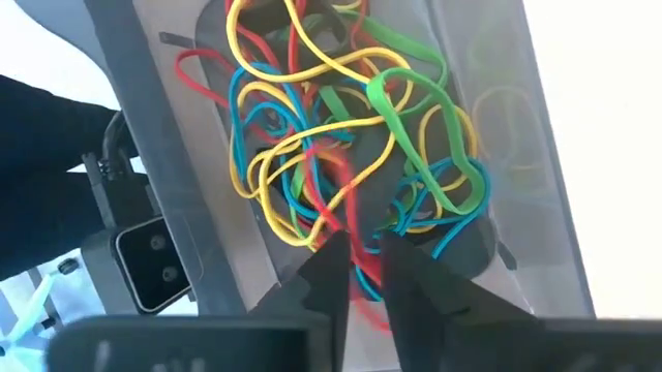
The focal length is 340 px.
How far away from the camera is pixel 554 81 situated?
0.139 m

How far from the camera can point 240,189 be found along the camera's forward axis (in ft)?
0.567

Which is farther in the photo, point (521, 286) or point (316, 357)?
point (521, 286)

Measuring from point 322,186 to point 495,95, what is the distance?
3.37 inches

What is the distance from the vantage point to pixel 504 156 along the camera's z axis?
15.1 centimetres

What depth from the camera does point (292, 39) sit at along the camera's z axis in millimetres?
131

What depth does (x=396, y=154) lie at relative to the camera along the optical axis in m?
0.136

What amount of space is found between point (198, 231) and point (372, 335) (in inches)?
4.66

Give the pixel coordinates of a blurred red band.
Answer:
(351, 200)

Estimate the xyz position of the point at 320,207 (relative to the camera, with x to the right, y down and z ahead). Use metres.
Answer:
(-0.004, 0.009, 0.140)

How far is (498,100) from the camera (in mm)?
146

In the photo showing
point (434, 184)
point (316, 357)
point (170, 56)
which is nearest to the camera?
point (316, 357)

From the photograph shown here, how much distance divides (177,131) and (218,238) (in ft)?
0.222

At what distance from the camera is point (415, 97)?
14.5 centimetres

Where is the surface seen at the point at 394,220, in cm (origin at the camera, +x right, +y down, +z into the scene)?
(2.8, 1.5, 14.4)

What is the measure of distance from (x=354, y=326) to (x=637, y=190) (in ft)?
0.492

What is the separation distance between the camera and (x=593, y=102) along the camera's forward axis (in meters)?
0.137

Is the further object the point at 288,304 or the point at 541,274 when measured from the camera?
the point at 541,274
